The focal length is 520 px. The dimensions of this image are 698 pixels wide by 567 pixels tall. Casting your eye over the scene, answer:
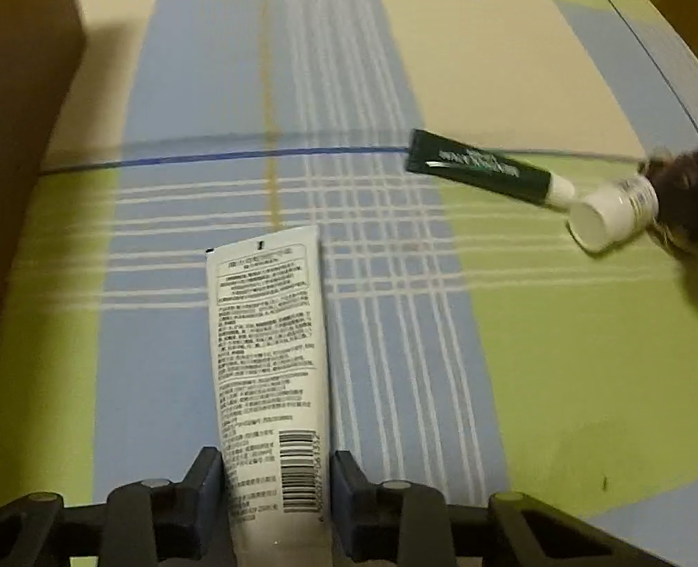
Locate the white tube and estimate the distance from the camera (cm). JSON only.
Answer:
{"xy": [269, 365], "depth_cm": 15.1}

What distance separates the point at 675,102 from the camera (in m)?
0.286

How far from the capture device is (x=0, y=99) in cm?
15.6

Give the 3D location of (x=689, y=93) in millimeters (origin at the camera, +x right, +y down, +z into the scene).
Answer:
(248, -142, 297)

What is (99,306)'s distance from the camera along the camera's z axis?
0.557 feet

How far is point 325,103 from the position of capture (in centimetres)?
23.0

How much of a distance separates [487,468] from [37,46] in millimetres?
248

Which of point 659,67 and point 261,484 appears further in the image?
point 659,67

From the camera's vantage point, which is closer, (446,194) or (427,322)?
(427,322)

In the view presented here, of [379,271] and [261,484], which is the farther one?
[379,271]

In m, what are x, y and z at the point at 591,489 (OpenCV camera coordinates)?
(0.091, 0.071, 0.164)

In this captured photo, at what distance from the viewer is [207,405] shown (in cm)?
16.0

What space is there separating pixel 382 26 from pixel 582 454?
0.234 meters

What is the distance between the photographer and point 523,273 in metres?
0.201

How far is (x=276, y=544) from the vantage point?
0.420 feet

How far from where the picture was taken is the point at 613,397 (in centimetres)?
18.2

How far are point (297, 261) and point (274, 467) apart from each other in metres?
0.069

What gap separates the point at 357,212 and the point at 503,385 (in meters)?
0.086
